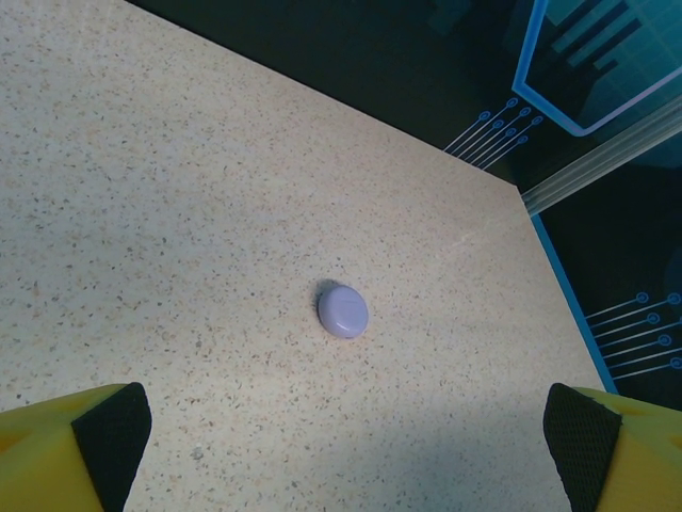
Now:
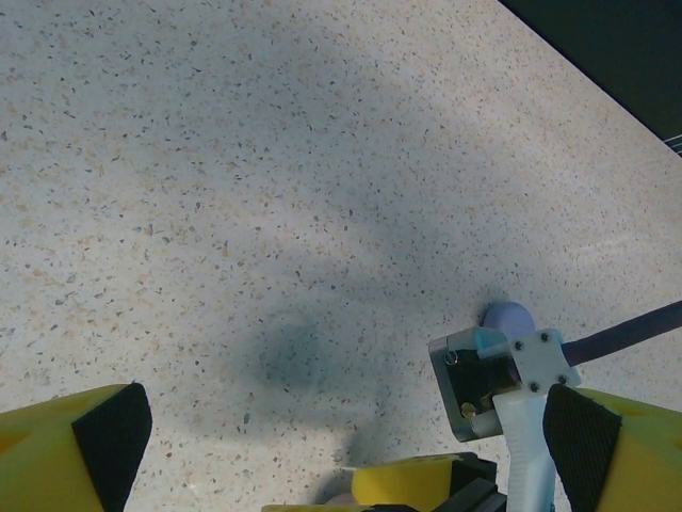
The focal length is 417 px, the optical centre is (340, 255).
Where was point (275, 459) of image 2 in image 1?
hidden
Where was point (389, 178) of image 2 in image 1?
[197, 208]
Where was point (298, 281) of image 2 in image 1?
[121, 304]
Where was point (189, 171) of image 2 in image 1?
out of view
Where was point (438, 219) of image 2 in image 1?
[253, 233]
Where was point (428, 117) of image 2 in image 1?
[224, 157]
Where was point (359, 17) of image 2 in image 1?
[140, 91]
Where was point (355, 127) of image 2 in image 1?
[154, 173]
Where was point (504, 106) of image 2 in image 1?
[294, 141]
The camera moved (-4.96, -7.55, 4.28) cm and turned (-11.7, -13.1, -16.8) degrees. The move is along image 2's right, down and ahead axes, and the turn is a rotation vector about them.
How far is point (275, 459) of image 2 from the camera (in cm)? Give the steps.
In image 1: hidden, so can't triangulate
Estimated depth ≈ 23.2 cm
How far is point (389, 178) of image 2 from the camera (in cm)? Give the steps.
In image 1: (197, 208)
Lens distortion: small
Without the rotation = (197, 208) rotated by (11.7, 13.1, 16.8) degrees = (324, 97)
Parallax in y = 97 − 178 = -81 px
Pixels from centre = 97 − 255 = -158 px
Depth = (focal length × move down − pixels from centre × move ahead) ÷ parallax = (417 × (-7.55) − (-158) × 4.28) ÷ (-81) = (-3148.35 − (-676.24)) ÷ (-81) = -2472.11 ÷ (-81) = 30.5 cm
